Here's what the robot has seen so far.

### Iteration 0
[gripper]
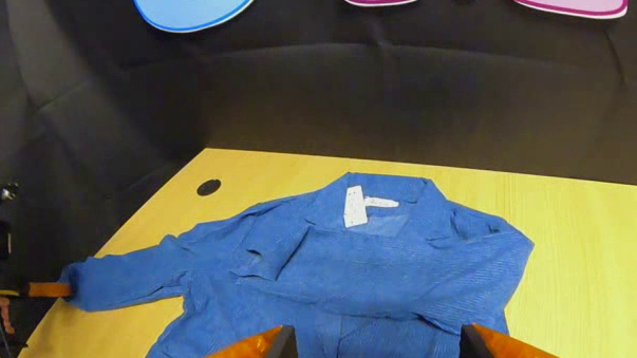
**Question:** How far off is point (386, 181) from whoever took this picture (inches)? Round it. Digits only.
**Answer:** 22


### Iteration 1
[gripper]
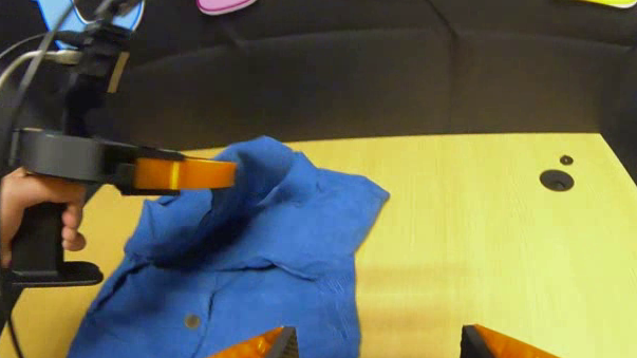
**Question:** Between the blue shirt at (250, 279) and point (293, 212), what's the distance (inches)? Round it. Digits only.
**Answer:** 5

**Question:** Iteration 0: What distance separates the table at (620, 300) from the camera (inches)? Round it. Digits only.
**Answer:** 10

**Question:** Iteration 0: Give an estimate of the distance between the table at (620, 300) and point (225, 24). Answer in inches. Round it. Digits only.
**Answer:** 28

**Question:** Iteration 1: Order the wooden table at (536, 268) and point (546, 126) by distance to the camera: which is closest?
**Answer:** wooden table at (536, 268)

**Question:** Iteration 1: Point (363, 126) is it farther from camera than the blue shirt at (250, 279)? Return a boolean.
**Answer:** True

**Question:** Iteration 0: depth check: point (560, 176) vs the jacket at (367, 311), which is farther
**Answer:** point (560, 176)

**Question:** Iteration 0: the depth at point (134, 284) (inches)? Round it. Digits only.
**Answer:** 19

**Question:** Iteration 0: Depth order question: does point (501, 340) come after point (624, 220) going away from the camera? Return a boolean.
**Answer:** False

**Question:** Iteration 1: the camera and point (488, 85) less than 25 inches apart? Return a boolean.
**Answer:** True

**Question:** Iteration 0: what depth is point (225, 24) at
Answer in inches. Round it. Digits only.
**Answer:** 19

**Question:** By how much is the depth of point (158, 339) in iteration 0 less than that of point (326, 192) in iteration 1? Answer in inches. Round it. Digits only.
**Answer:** 5

